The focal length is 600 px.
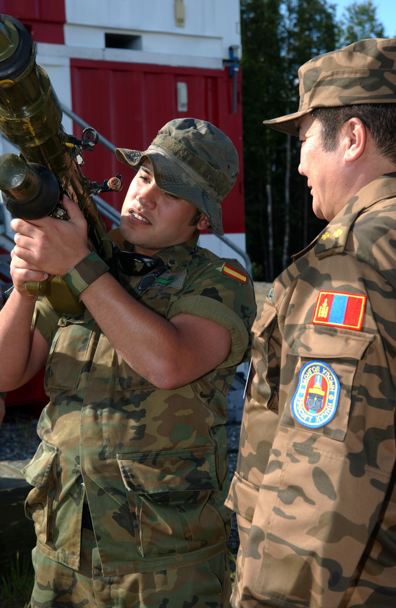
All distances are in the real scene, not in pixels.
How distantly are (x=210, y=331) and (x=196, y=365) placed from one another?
0.11 metres

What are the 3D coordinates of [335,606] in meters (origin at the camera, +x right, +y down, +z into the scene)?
(0.24, 0.53, 1.06)

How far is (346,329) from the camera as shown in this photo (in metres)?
1.11

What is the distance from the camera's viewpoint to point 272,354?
4.54 feet

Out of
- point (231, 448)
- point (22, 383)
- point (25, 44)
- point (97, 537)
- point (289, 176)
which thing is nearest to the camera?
point (25, 44)

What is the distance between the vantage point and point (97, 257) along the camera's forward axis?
1700 millimetres

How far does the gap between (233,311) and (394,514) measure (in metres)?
0.80

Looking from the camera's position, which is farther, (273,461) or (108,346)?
(108,346)

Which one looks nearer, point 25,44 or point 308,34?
point 25,44

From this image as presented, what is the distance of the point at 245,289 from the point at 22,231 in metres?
0.70

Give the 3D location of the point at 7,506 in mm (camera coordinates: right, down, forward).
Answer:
(-927, 985, 2928)

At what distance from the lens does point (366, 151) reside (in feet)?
4.26

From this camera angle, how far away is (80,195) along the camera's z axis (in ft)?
6.02

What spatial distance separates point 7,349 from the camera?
6.20ft

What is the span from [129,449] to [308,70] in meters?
1.12

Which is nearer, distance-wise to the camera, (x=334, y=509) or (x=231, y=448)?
(x=334, y=509)

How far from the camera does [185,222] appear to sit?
2045 millimetres

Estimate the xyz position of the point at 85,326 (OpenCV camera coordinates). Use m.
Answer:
(-0.37, 0.08, 1.97)

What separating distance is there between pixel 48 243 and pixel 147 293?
405 millimetres

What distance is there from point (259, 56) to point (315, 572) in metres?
24.7

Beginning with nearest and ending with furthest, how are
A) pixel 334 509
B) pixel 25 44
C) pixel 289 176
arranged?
pixel 334 509 → pixel 25 44 → pixel 289 176

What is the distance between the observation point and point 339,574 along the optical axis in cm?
105

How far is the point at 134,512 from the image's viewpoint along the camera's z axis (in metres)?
1.74
